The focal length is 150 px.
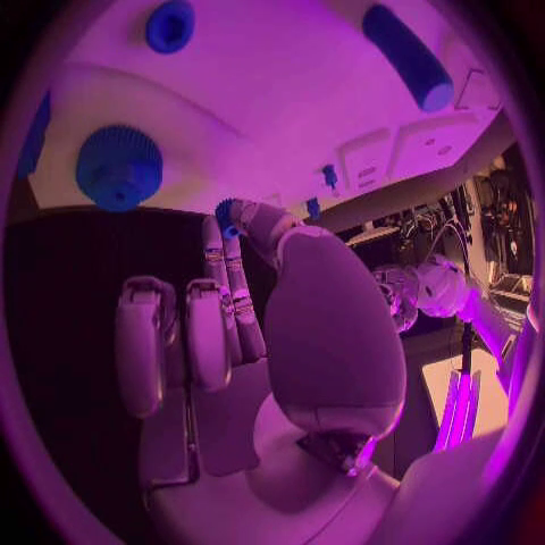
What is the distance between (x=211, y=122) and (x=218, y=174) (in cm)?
5.4

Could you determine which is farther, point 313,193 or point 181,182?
point 313,193

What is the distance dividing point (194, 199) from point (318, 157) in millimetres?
137

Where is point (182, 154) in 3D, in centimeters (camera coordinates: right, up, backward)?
(-6.4, 7.0, -9.0)

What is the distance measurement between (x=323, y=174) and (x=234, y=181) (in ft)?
0.35

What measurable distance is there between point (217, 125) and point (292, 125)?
5.2cm

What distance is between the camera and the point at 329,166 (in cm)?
14.8

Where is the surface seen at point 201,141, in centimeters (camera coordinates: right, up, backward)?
(-4.7, 7.3, -8.5)

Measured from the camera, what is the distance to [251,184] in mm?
157

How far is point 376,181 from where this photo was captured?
0.18 meters

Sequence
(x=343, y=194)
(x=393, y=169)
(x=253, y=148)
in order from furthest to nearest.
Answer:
(x=343, y=194) → (x=393, y=169) → (x=253, y=148)

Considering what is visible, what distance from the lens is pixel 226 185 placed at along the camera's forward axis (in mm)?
147

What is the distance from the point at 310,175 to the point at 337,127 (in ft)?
0.23

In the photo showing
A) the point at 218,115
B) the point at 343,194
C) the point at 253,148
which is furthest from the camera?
the point at 343,194

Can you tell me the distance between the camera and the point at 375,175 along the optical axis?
0.16m

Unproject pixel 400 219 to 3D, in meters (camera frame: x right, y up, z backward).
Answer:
(1.342, 0.435, -1.191)

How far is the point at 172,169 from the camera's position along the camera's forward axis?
0.10 meters

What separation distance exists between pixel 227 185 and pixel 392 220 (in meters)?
1.74

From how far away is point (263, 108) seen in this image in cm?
7.2

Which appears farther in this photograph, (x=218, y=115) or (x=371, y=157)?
(x=371, y=157)

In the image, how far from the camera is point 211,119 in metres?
0.07

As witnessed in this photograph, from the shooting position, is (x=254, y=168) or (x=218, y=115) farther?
(x=254, y=168)

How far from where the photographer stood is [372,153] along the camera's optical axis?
119 mm
